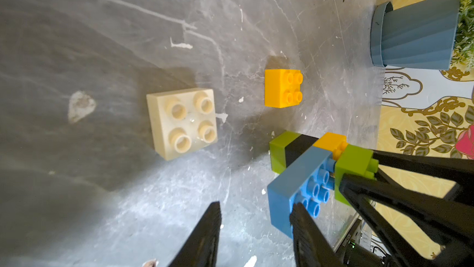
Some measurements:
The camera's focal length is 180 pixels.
How wide do my fingers need to spread to hold the yellow brick at x=284, y=96?
A) 34 mm B) 20 mm C) 57 mm

A

If I'm looking through this camera, how far away is the blue brick at x=304, y=184?
A) 124 mm B) 68 mm C) 38 mm D) 21 mm

A

I need the actual distance from the lime green brick at x=286, y=138 to the yellow brick at x=284, y=96, not the on-screen one.
A) 48 mm B) 23 mm

A

